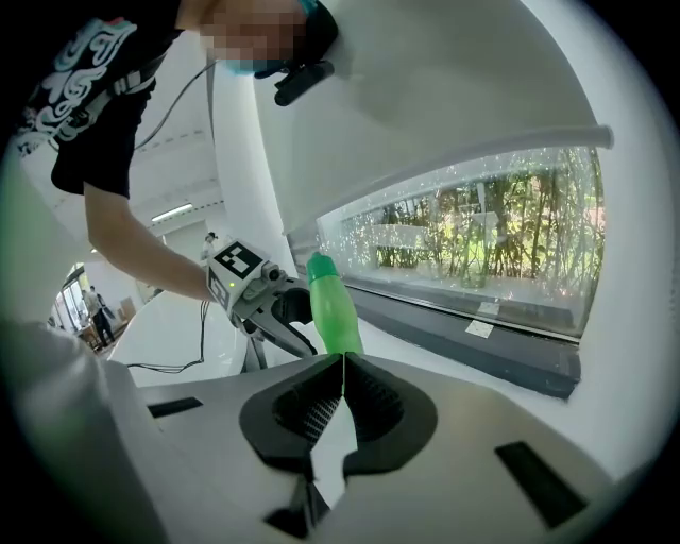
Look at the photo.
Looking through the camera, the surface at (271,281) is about 22.8 centimeters away.
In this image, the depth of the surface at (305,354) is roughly 17.0 centimeters.
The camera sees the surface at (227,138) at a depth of 44.9 centimeters.
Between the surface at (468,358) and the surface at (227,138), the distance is 96.3 centimeters.
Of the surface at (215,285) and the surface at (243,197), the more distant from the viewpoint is the surface at (243,197).
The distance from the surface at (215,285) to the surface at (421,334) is 34.3 centimeters.
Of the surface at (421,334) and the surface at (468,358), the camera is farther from the surface at (421,334).
